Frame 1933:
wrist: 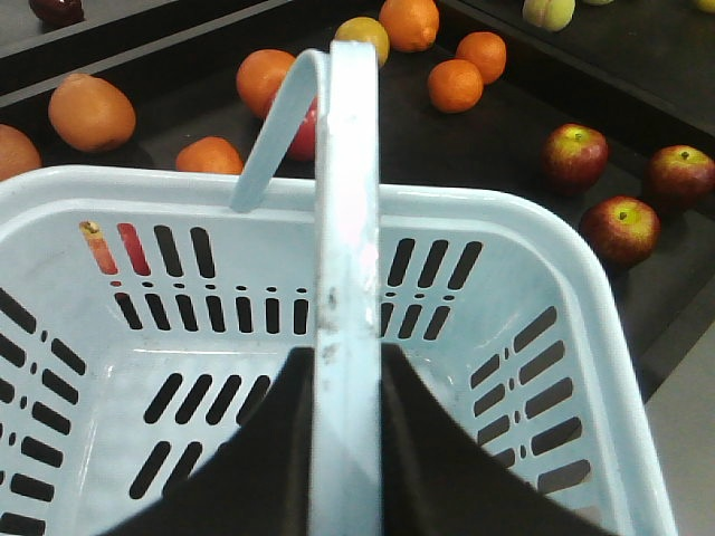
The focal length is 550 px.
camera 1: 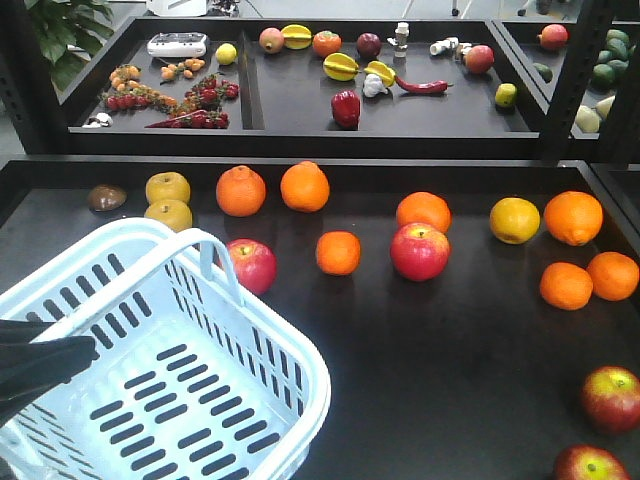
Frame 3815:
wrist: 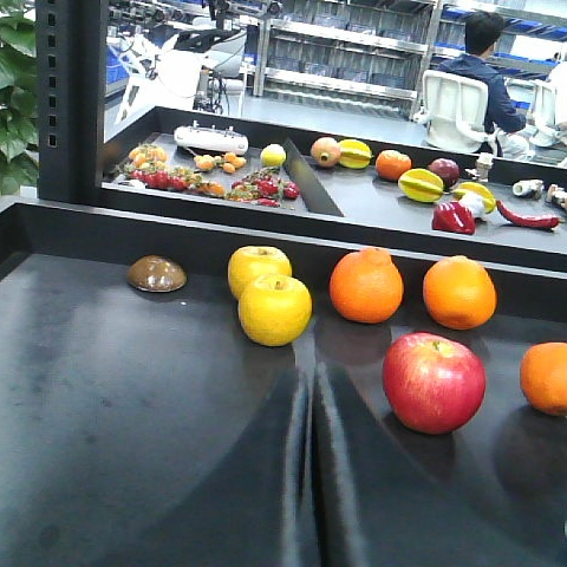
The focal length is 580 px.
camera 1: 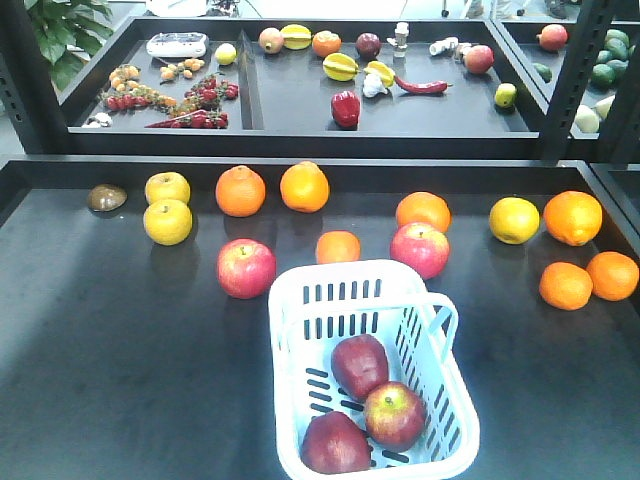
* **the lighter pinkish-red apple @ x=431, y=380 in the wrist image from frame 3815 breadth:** 97 millimeters
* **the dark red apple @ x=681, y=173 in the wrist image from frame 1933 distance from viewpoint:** 611 millimeters
